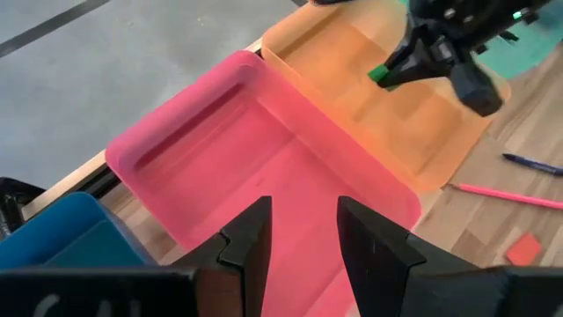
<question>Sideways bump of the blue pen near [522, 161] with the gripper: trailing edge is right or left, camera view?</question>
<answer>left</answer>
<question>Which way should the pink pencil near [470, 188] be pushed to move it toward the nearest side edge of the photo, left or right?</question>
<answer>right</answer>
